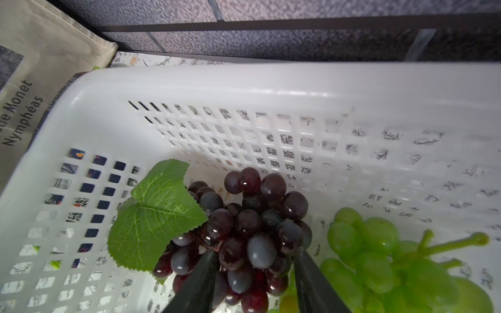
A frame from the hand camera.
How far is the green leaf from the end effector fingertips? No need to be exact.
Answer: 8 centimeters.
